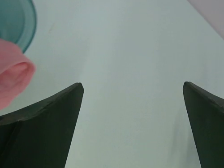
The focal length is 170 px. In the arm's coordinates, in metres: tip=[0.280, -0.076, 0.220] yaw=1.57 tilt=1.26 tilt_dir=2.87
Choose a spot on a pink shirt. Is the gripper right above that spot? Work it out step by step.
Pink shirt: at (6, 78)
Going straight down, the gripper lands at: (55, 99)
Error right in the image ≈ -0.081 m
Error up in the image ≈ 0.012 m
Image right, in the arm's axes = (cos(yaw), sin(yaw)) = (cos(1.57), sin(1.57)) = (0.001, 1.000)
Image up, in the arm's axes = (-sin(yaw), cos(yaw)) = (-1.000, 0.001)
Move = error right × image right + error up × image up = -0.081 × (0.001, 1.000) + 0.012 × (-1.000, 0.001) = (-0.012, -0.081) m
Goal = tip + move = (0.280, -0.076) + (-0.012, -0.081) = (0.268, -0.157) m
Distance to move = √((-0.012)² + (-0.081)²) = 0.082 m
Lined up (within 0.02 m)? 0.082 ≥ 0.02, so no
